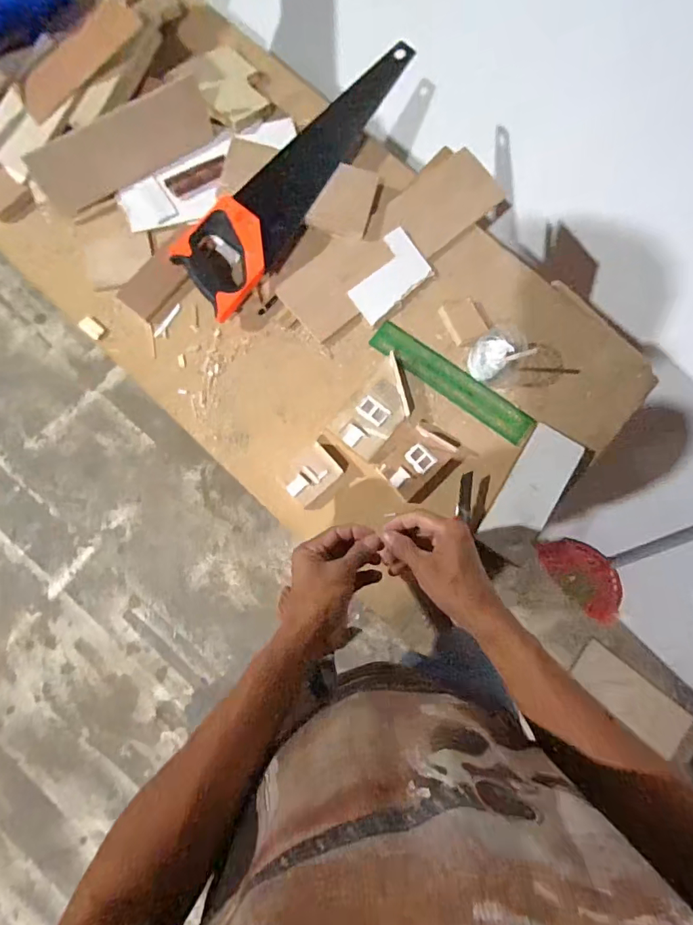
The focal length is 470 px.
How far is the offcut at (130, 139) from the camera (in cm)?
66.4
